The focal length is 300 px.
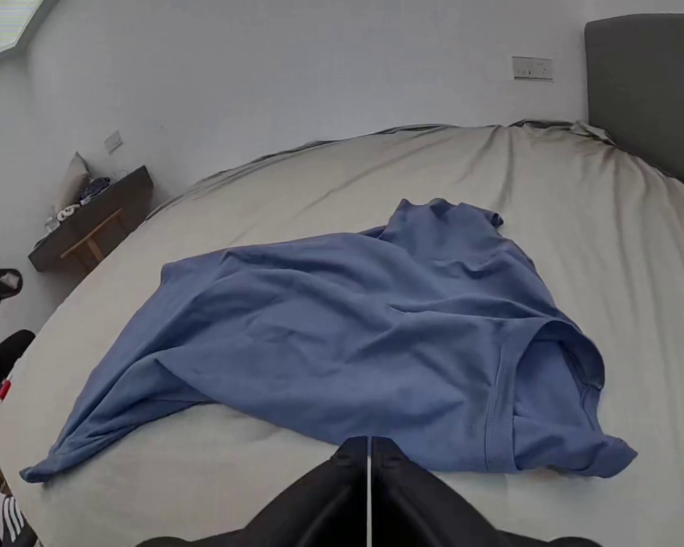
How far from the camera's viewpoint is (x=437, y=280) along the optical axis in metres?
0.30

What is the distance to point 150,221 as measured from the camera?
1.14 m

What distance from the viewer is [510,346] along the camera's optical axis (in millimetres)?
187

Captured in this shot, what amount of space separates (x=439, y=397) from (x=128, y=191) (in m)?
1.83

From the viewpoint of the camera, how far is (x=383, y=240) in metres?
0.36

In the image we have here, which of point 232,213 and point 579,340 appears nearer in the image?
point 579,340

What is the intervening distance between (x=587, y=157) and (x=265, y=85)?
1.25m

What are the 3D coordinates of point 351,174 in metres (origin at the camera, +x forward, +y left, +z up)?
(0.743, -0.022, 0.256)

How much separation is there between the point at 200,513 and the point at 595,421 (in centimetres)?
32.0

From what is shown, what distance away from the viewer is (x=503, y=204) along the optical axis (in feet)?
1.44

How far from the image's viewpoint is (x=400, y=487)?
0.216 ft

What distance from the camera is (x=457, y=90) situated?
40.11 inches

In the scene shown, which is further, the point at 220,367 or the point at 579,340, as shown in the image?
the point at 220,367

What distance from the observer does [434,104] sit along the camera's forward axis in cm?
107.9

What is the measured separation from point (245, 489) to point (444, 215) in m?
0.39

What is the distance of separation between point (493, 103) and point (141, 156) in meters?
1.84

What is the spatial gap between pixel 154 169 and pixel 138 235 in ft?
2.41

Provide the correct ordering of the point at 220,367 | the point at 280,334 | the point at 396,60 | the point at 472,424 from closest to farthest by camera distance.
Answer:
the point at 472,424 < the point at 220,367 < the point at 280,334 < the point at 396,60

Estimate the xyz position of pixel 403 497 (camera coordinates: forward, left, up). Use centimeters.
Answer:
(6.2, -1.6, -5.9)

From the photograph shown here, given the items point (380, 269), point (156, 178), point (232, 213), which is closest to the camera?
point (380, 269)

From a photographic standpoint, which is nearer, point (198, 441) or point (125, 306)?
point (198, 441)

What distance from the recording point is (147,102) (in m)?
1.24

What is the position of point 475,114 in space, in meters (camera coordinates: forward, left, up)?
(1.059, -0.534, 0.687)
